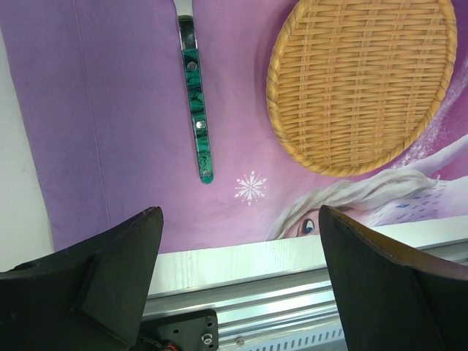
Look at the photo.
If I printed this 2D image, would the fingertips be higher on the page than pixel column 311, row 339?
yes
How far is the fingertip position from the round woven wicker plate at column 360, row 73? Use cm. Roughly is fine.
18cm
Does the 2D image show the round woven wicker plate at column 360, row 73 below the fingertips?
no
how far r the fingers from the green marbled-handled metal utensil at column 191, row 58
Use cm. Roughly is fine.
13cm
